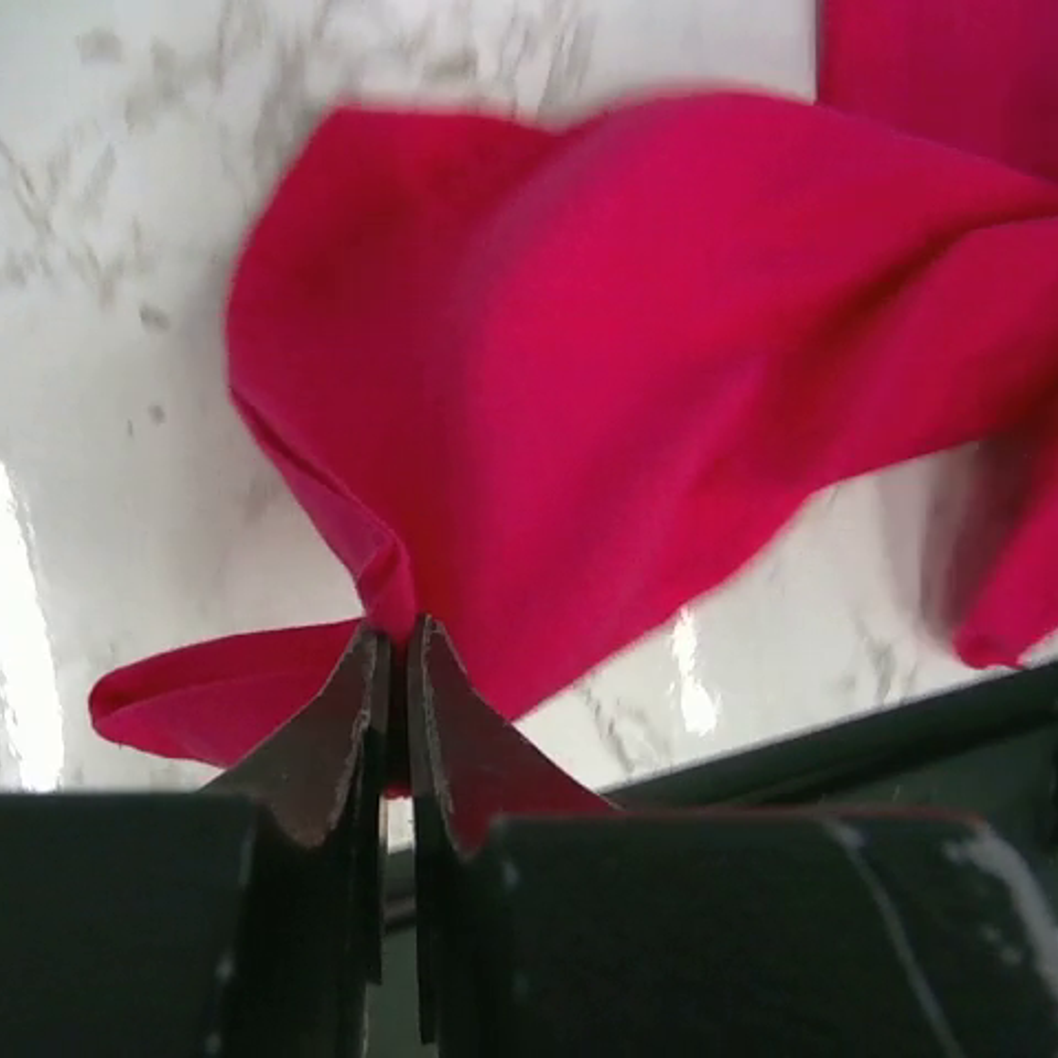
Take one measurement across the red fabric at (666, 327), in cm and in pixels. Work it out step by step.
Actual size ≈ 19.6 cm
Opposite edges: (657, 99), (678, 604)
Size in the image = √((678 - 657)² + (604 - 99)²) = 505 px
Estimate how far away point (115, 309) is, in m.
0.299
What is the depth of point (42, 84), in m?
0.287
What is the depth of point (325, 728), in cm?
9.5
